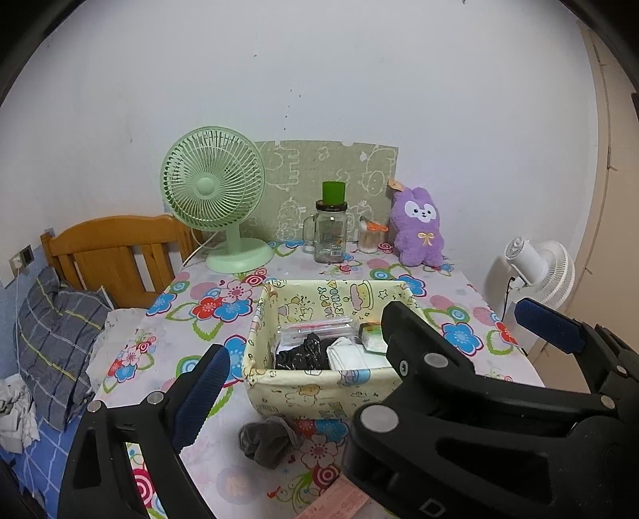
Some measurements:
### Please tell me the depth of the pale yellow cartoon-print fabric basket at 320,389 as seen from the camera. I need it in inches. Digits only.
8.1

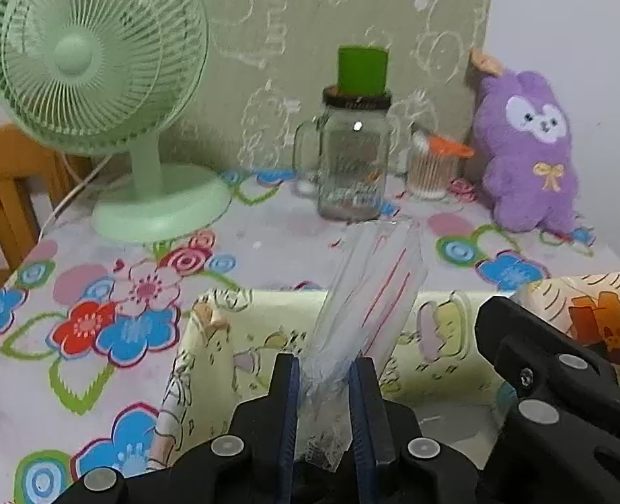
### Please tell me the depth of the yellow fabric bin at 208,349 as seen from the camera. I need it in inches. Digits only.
7.6

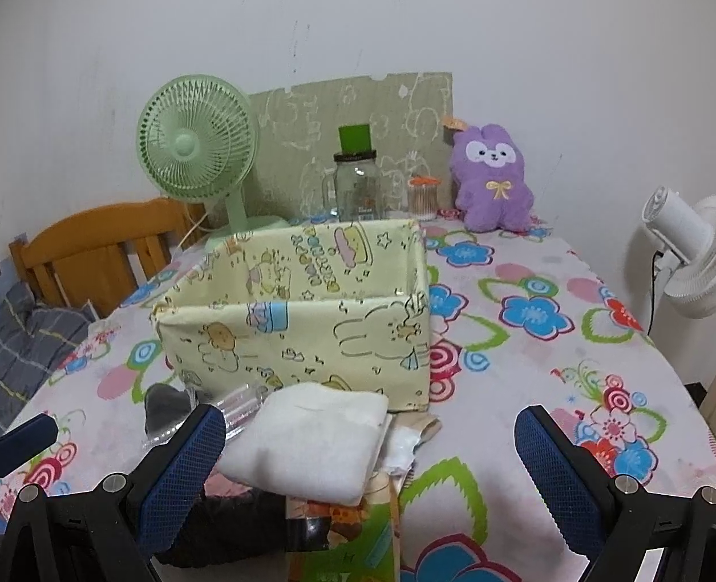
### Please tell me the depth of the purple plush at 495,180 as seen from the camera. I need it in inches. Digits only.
20.7

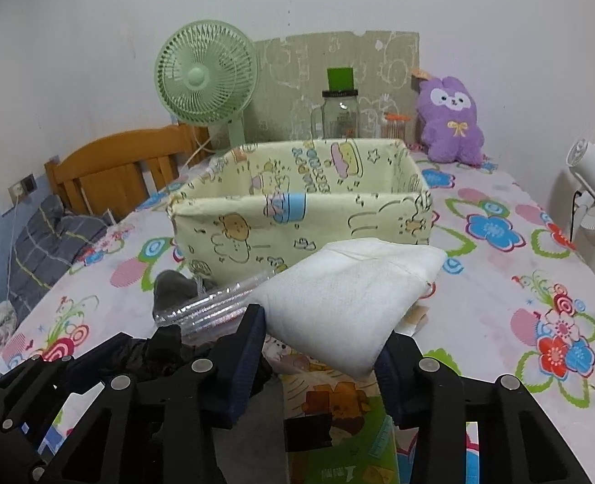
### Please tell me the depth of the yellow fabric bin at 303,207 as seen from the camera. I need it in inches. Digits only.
6.9

